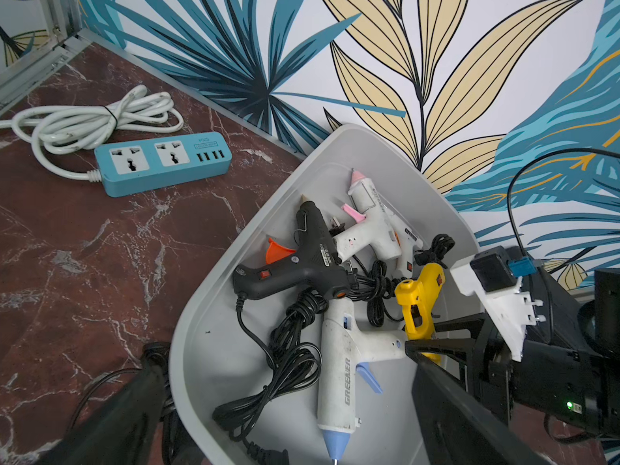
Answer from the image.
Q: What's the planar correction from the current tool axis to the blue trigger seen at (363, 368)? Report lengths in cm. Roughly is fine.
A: Move the gripper 10 cm right and 22 cm down.
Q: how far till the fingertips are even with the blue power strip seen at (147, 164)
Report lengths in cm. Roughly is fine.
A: Approximately 25 cm.
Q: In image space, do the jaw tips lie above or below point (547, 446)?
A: In the picture, the jaw tips are above point (547, 446).
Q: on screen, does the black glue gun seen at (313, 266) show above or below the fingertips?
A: The black glue gun seen at (313, 266) appears above the fingertips in the camera image.
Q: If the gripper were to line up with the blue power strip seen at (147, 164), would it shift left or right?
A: Pretty sure it's left.
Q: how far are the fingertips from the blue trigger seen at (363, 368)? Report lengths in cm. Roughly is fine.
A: approx 29 cm
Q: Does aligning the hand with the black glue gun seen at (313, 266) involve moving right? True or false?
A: True
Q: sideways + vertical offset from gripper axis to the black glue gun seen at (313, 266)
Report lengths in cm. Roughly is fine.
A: Move 3 cm right and 10 cm down.
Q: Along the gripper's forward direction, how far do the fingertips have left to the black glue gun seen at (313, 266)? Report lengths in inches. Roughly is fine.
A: Close to 8 in.
